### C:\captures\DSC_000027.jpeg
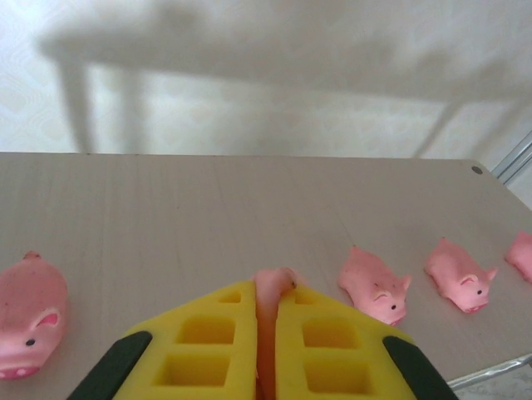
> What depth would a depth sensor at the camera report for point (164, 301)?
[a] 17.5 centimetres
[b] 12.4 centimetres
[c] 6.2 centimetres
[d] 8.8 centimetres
a
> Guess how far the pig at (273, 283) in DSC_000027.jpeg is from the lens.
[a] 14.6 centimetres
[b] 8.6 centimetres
b
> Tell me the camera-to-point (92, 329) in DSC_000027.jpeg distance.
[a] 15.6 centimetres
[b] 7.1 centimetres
a
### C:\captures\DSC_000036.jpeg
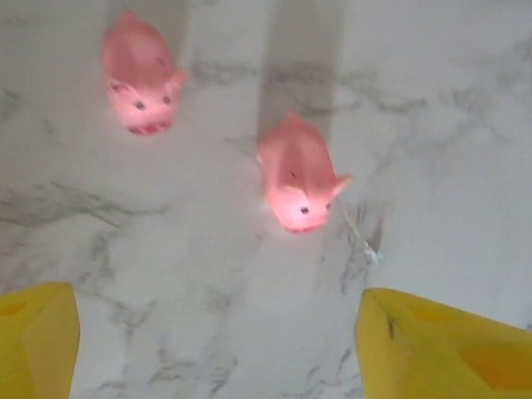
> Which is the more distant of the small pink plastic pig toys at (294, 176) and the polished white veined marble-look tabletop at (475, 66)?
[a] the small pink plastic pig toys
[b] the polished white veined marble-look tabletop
b
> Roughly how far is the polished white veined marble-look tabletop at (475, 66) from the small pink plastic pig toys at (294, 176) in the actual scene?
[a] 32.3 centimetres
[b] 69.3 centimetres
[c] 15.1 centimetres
c
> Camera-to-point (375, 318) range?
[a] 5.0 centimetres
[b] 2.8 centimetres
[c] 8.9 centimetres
c
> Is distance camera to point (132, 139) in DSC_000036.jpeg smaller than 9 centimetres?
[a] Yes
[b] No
b
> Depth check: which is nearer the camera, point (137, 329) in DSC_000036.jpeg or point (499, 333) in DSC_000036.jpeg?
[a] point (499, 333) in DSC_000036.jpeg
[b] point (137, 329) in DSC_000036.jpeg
a
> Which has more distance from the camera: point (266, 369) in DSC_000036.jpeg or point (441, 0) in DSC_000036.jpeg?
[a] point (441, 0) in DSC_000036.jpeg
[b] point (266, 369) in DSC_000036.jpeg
a
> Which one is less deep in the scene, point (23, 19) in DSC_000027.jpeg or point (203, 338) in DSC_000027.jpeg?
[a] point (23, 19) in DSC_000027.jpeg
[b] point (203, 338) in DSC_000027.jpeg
b
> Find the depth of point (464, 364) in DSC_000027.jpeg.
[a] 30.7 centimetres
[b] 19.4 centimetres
b
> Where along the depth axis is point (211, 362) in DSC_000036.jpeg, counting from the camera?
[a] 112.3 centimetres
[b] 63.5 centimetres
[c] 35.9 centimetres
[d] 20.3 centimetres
d
